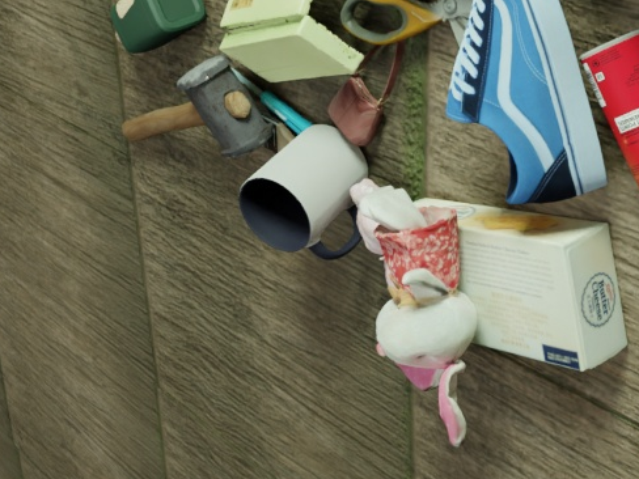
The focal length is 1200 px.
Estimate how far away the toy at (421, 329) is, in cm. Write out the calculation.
Edges: (409, 196), (449, 441)
Physical span ≈ 19.5 cm
Span in the image = √((449 - 409)² + (441 - 196)²) = 248 px
Depth = focal length · physical span / span in the image = 1200 · 19.5 / 248 = 94.4 cm
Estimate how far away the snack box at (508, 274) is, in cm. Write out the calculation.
Edges: (416, 201), (626, 345)
Physical span ≈ 20.7 cm
Span in the image = √((626 - 416)² + (345 - 201)²) = 255 px
Depth = focal length · physical span / span in the image = 1200 · 20.7 / 255 = 97.4 cm
